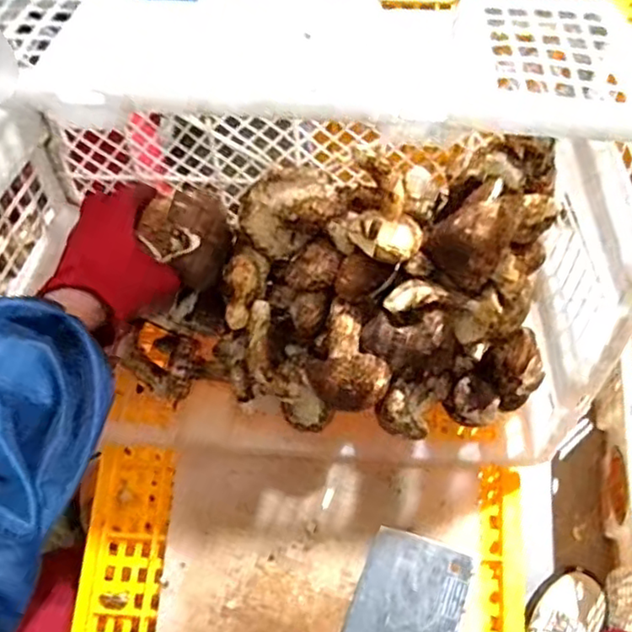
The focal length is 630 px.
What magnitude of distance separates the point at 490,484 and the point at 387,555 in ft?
0.409

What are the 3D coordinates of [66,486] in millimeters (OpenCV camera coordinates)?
(-164, 116, 409)

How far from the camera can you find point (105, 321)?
46.7 centimetres

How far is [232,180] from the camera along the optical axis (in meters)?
0.563

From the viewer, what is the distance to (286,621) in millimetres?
518

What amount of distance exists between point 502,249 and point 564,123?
17.1cm

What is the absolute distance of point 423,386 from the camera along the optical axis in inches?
21.68

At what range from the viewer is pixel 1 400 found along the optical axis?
1.185 ft

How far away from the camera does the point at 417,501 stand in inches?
22.42

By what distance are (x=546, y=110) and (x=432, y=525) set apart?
14.72 inches

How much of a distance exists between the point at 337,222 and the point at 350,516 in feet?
0.850

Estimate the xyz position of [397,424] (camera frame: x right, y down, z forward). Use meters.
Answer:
(0.070, 0.098, 0.532)

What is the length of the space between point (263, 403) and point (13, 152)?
280 millimetres

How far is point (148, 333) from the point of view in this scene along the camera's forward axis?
653 millimetres

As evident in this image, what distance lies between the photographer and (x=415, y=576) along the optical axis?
52.5 cm

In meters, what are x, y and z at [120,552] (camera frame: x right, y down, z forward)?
(-0.185, 0.228, 0.573)

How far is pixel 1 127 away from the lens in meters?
0.488

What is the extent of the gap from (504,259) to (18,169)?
372 millimetres
